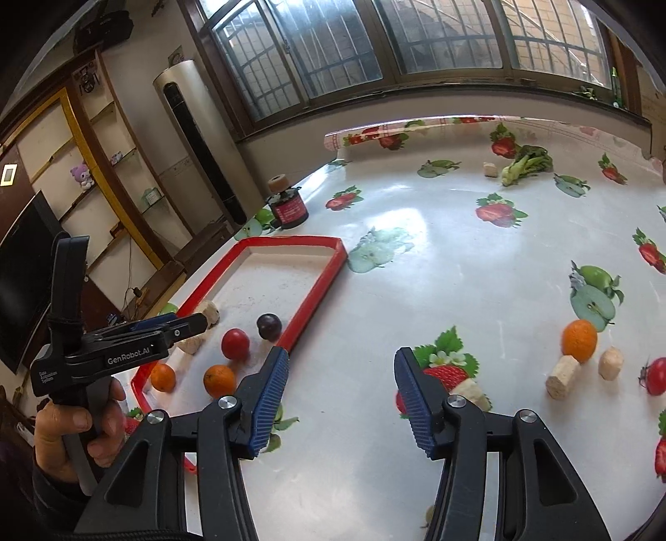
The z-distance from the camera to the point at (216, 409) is 3in.
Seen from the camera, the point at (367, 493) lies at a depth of 5in.
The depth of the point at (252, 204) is 77in.
